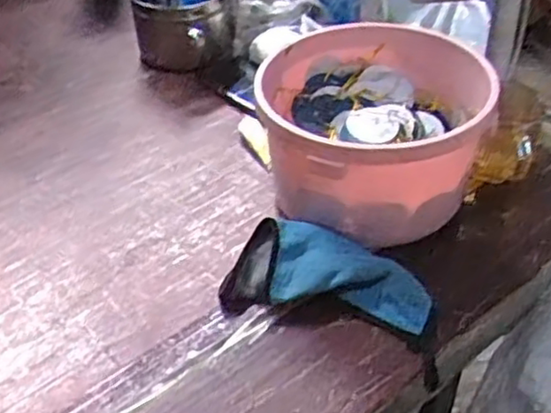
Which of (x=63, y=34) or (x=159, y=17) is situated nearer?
(x=159, y=17)

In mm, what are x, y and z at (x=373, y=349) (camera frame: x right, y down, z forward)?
(83, 121, 609)

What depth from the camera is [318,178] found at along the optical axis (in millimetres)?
631

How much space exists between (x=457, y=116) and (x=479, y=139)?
4.84 inches

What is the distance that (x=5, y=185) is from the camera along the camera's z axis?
2.673 feet

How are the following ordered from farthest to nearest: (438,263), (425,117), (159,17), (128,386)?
(159,17) → (425,117) → (438,263) → (128,386)

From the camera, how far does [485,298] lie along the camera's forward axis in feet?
2.097

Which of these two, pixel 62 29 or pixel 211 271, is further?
pixel 62 29

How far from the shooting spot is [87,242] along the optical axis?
72.9 centimetres

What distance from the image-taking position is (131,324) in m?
0.649

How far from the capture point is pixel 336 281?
0.642 metres

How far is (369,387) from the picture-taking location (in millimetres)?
584

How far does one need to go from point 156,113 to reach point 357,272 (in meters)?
0.382

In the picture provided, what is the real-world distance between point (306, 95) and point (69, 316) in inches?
12.38

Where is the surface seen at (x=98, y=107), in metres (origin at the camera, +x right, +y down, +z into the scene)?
(-0.223, -0.125, 0.925)

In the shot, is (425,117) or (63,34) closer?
(425,117)

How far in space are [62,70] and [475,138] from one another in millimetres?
621

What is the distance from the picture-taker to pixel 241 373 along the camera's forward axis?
59.8 cm

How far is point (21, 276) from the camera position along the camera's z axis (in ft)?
2.295

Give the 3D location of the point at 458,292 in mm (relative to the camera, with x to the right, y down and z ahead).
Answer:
(163, 77, 642)

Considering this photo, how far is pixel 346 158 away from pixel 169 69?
465mm

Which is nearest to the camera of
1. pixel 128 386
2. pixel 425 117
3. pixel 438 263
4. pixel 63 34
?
pixel 128 386

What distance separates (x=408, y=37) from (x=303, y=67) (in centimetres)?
11.5
